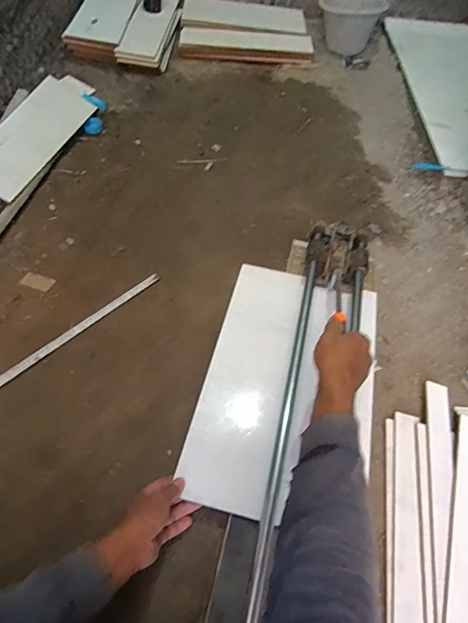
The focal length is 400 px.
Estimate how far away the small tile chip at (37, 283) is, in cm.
90.2
